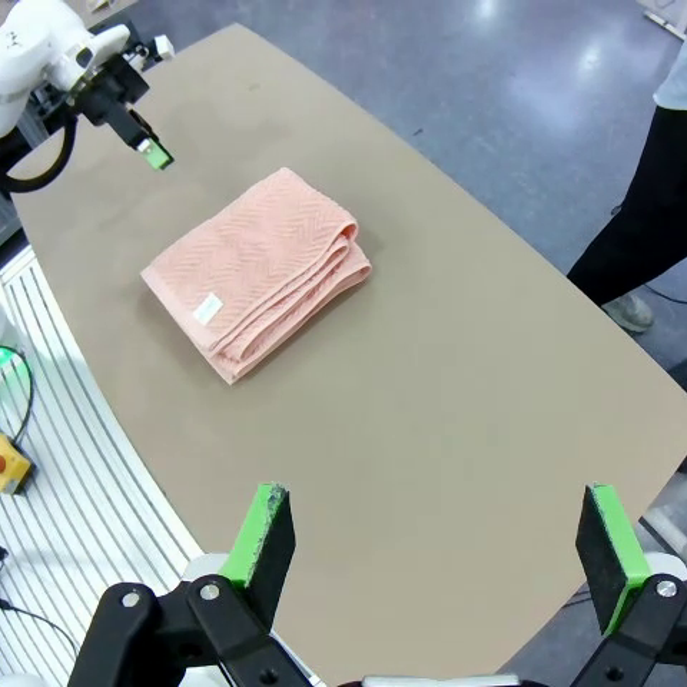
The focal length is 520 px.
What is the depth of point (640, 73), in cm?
226.2
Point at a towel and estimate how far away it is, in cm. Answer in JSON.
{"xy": [241, 282], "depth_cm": 62.6}
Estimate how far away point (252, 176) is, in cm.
76.1
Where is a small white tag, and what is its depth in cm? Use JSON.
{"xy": [206, 311], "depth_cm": 61.3}
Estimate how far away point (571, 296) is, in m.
0.71
